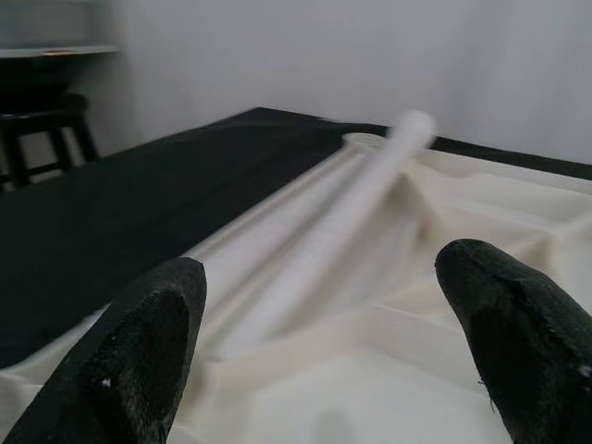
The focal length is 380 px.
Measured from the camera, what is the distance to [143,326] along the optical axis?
2.69 inches

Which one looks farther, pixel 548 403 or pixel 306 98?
pixel 306 98

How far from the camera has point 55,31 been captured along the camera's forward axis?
0.825 m

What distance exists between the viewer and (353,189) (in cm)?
33.1

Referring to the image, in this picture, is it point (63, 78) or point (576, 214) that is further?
point (63, 78)

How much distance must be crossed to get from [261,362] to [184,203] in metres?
0.252

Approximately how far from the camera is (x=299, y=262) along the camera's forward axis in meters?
0.256

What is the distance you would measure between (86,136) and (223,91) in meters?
0.385

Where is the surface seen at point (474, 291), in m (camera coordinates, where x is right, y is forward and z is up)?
(0.040, 0.084, -0.016)

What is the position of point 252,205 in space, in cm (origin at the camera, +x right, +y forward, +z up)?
(-4.8, 41.0, 1.6)

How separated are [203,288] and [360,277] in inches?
7.17

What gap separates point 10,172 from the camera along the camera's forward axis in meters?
0.881

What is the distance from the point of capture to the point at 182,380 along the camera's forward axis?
0.087 metres

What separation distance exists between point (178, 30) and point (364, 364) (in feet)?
2.777

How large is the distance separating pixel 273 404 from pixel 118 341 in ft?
0.520

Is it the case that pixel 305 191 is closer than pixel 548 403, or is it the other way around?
pixel 548 403

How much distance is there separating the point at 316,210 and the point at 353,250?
0.057 m

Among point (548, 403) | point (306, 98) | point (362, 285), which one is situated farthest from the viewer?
point (306, 98)

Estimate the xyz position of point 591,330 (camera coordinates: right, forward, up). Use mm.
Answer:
(49, 62, -18)

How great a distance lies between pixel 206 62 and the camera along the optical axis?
836 millimetres

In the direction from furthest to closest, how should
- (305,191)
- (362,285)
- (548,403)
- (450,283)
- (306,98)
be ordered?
(306,98) → (305,191) → (362,285) → (450,283) → (548,403)

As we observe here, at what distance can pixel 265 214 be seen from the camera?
0.311 m

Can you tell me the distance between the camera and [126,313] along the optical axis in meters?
0.070
